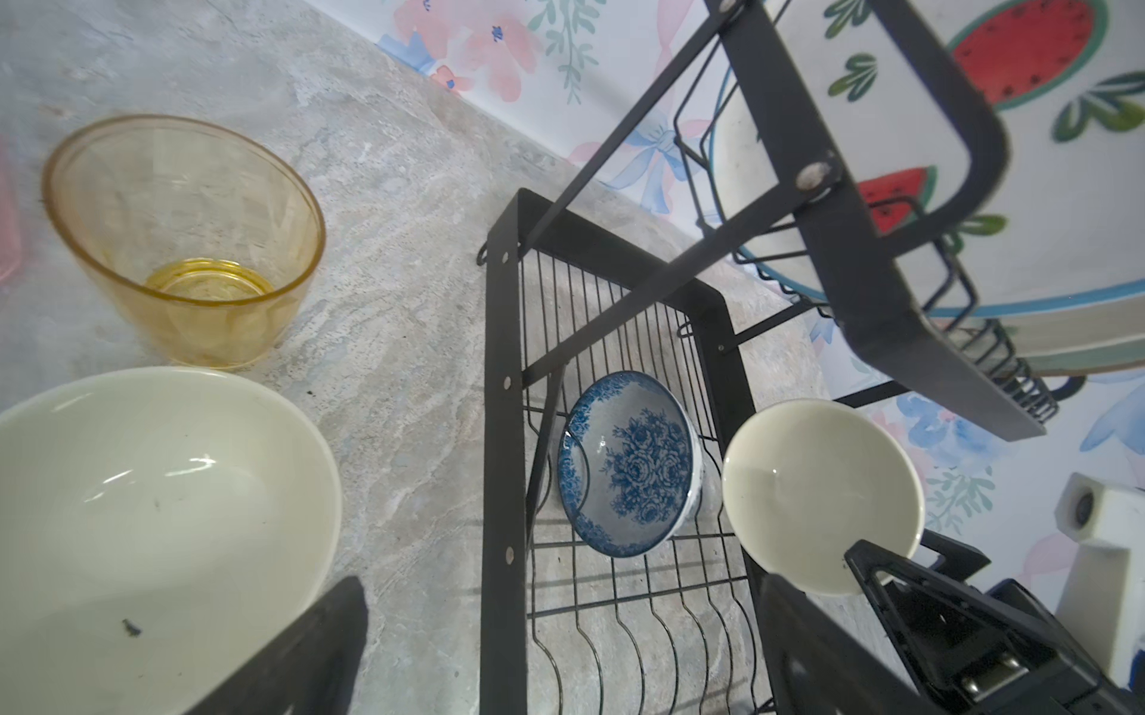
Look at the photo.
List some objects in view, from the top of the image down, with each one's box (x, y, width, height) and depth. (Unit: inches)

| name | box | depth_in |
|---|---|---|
| black metal dish rack | [478, 0, 580, 715] | 16.0 |
| blue floral bowl | [558, 371, 145, 186] | 12.5 |

